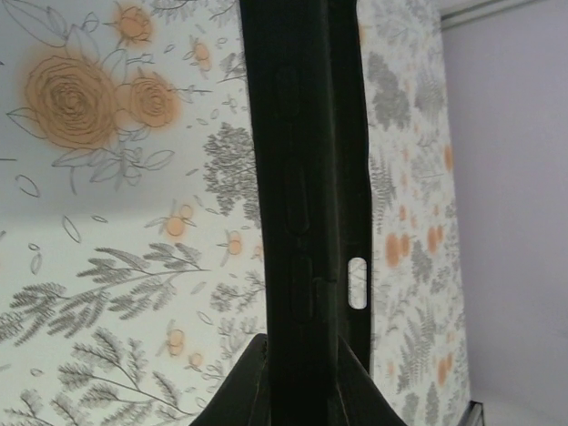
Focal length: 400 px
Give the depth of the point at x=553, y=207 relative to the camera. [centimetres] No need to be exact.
Maybe 64 centimetres.
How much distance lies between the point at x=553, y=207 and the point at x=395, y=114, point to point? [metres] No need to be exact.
My estimate is 0.37 metres.
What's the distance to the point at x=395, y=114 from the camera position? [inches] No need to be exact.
About 19 inches.
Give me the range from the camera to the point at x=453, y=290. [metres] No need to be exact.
Looks like 0.65 metres.
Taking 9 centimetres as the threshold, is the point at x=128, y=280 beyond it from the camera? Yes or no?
Yes.
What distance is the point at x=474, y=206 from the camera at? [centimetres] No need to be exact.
Depth: 72 centimetres.
